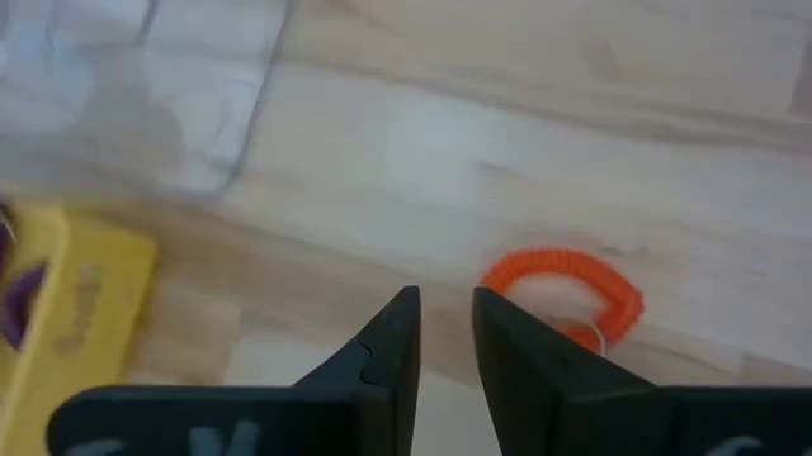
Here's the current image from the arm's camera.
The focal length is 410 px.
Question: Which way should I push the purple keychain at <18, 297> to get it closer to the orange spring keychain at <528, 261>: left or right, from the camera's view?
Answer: right

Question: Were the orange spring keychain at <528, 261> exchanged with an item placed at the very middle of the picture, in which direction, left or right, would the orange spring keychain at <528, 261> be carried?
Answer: left

